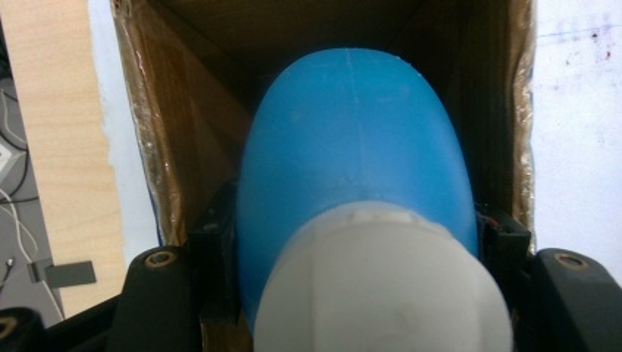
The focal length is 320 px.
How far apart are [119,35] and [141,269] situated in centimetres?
5.7

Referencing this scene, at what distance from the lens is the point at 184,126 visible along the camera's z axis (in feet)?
0.326

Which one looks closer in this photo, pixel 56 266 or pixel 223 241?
pixel 223 241

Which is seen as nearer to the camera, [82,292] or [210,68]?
[210,68]

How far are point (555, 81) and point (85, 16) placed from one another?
1.209 ft

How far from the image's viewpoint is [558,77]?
0.230 meters

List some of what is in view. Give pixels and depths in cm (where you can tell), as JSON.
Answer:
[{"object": "white cap", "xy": [382, 286]}, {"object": "blue bottle", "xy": [352, 147]}, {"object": "brown box walls", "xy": [182, 147], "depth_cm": 9.7}]

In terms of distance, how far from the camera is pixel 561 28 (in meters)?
0.226

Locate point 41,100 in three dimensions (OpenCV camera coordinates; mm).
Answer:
(-232, -66, 272)

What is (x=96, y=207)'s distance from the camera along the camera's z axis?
0.918 ft

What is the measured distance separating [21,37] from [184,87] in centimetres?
27.4

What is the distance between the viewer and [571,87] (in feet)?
0.756

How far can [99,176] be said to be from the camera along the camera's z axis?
276mm

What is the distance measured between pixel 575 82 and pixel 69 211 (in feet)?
1.391

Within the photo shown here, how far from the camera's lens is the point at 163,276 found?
0.063m

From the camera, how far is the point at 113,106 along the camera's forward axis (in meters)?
0.254

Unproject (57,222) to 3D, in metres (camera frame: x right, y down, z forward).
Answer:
(-0.229, 0.041, 0.285)

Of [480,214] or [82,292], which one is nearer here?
[480,214]
